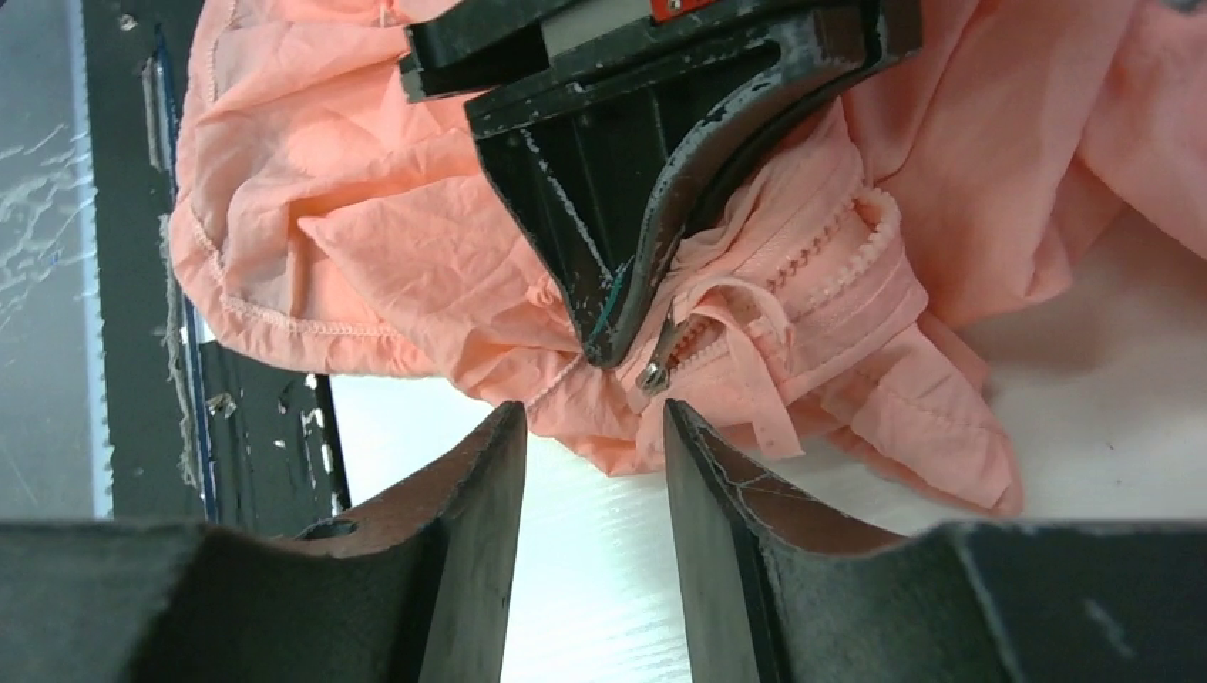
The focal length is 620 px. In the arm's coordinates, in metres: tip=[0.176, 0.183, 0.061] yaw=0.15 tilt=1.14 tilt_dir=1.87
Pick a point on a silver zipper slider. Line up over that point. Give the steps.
Silver zipper slider: pixel (655, 376)
Where the gripper would land: (634, 427)
Error right in the image ≈ 0.008 m
Error up in the image ≈ 0.014 m
Image right, in the arm's axes = (cos(yaw), sin(yaw)) = (cos(0.15), sin(0.15)) = (0.989, 0.149)
Image up, in the arm's axes = (-sin(yaw), cos(yaw)) = (-0.149, 0.989)
Move = error right × image right + error up × image up = 0.008 × (0.989, 0.149) + 0.014 × (-0.149, 0.989) = (0.006, 0.015) m
New position = tip + move = (0.176, 0.183) + (0.006, 0.015) = (0.182, 0.198) m
Distance to move = √(0.006² + 0.015²) = 0.016 m
Lined up before the move (within 0.02 m)? 0.016 < 0.02, so yes
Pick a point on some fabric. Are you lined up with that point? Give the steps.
Fabric: pixel (353, 259)
Where the gripper would land: (634, 427)
Error right in the image ≈ -0.096 m
Error up in the image ≈ 0.059 m
Image right, in the arm's axes = (cos(yaw), sin(yaw)) = (cos(0.15), sin(0.15)) = (0.989, 0.149)
Image up, in the arm's axes = (-sin(yaw), cos(yaw)) = (-0.149, 0.989)
Move = error right × image right + error up × image up = -0.096 × (0.989, 0.149) + 0.059 × (-0.149, 0.989) = (-0.104, 0.044) m
New position = tip + move = (0.176, 0.183) + (-0.104, 0.044) = (0.072, 0.227) m
Distance to move = √((-0.104)² + 0.044²) = 0.113 m
Lined up (within 0.02 m)? 0.113 ≥ 0.02, so no
